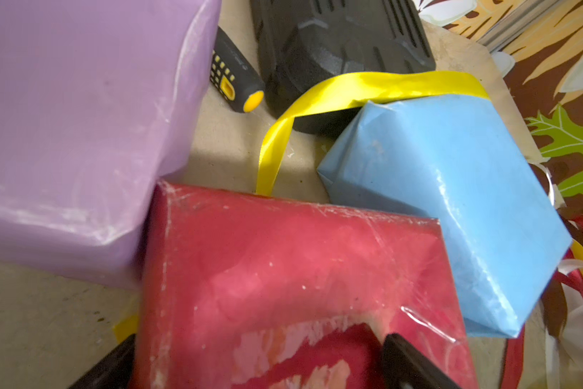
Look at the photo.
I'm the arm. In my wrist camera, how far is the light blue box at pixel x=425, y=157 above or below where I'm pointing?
5.4 centimetres up
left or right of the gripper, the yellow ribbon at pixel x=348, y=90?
right
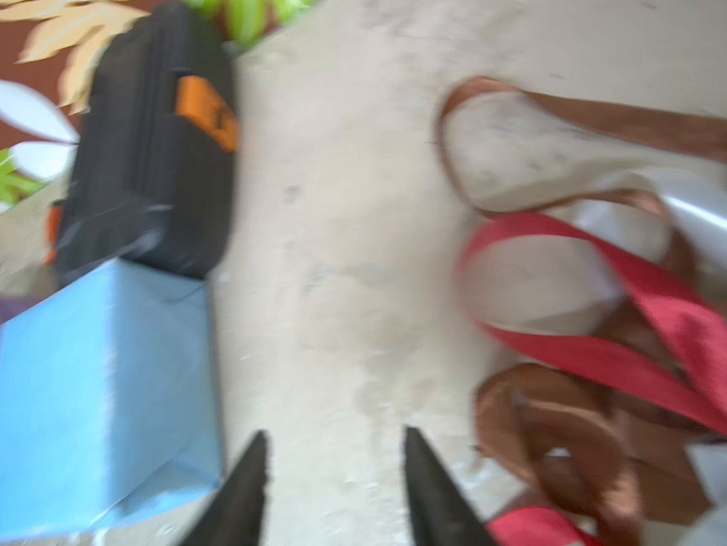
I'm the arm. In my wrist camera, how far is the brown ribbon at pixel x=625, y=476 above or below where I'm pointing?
2.6 centimetres down
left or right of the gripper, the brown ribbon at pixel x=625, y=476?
right
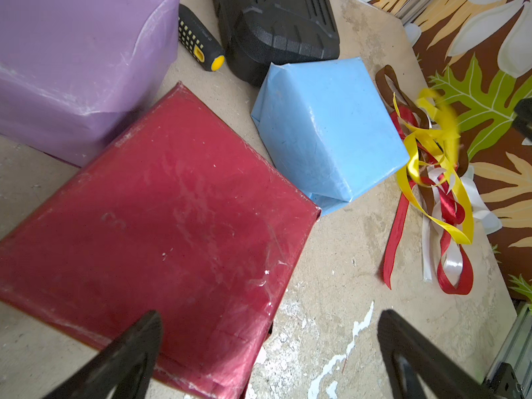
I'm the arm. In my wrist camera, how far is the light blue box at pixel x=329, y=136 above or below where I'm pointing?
4.3 centimetres up
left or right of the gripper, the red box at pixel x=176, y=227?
left
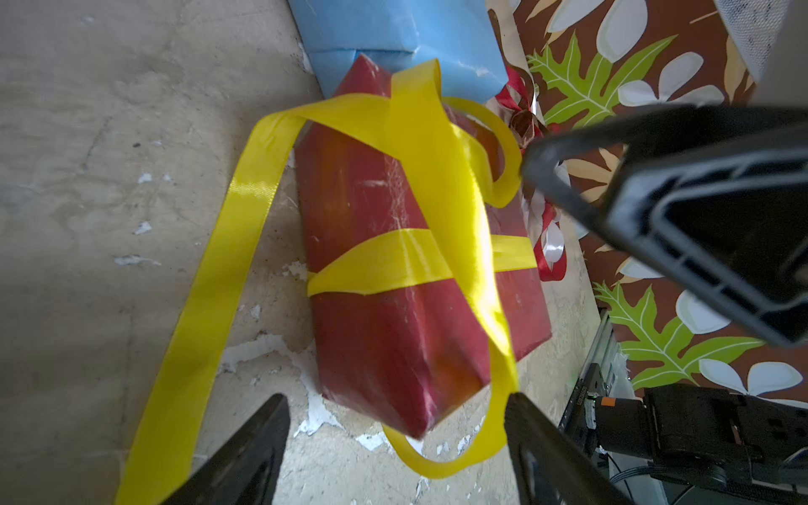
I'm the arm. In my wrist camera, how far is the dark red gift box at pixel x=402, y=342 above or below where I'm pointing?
1.6 centimetres up
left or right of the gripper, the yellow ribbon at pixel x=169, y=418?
left
